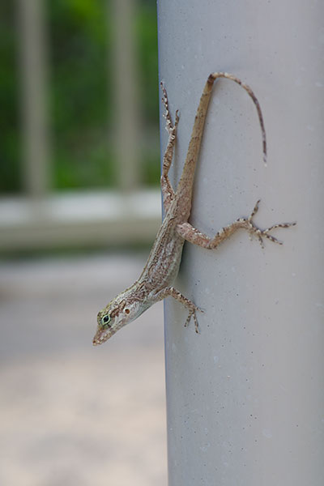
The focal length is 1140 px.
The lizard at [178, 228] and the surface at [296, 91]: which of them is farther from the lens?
lizard at [178, 228]

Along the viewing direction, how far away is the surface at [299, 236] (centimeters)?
31

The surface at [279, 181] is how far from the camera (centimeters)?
31

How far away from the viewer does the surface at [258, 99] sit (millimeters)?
308

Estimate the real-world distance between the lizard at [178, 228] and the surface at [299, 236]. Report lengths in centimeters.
5

